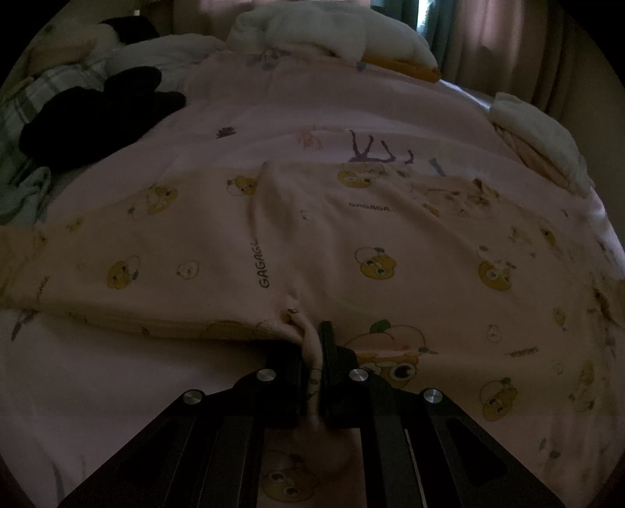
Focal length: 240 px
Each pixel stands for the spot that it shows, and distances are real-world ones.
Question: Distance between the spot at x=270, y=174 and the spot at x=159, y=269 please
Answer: Around 10.9 cm.

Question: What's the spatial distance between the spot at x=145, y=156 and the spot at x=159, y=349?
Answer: About 23.4 cm apart.

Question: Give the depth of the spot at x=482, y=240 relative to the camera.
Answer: Approximately 15.8 cm.

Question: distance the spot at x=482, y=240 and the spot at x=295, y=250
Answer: That's roughly 14.9 cm.

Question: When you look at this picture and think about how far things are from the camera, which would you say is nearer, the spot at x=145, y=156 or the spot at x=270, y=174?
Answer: I'd say the spot at x=270, y=174.

